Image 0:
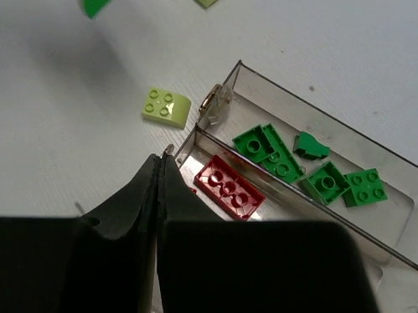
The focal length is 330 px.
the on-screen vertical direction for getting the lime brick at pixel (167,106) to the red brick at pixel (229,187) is down
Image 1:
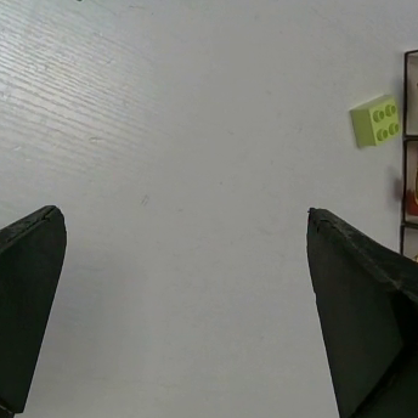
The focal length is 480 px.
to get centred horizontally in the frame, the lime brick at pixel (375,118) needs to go left.
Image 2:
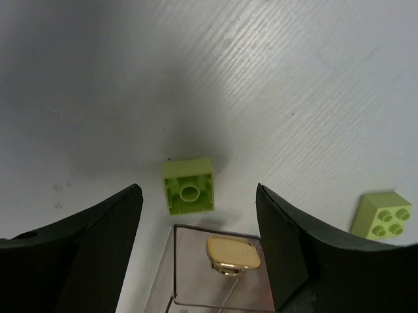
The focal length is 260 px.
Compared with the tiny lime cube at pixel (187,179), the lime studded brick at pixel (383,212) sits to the right in the photo.
